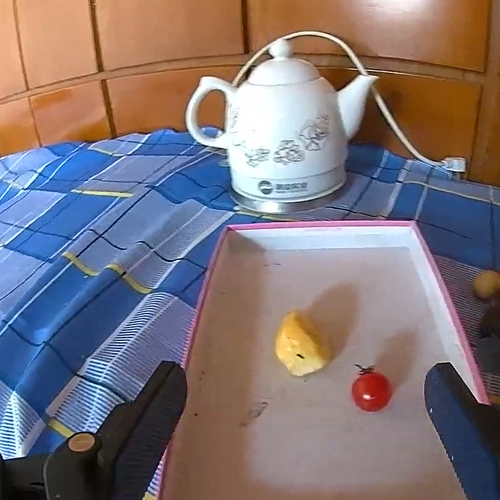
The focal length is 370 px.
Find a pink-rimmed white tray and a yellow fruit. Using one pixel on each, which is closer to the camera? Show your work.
Pink-rimmed white tray: pixel (282, 483), depth ≈ 19.1 cm
Yellow fruit: pixel (302, 349), depth ≈ 24.5 cm
Compare the depths: 19.1 < 24.5
Closer: pink-rimmed white tray
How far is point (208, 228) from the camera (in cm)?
41.2
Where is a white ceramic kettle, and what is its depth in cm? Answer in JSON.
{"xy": [288, 132], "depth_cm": 38.6}
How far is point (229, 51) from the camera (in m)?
0.56
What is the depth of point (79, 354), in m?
0.26
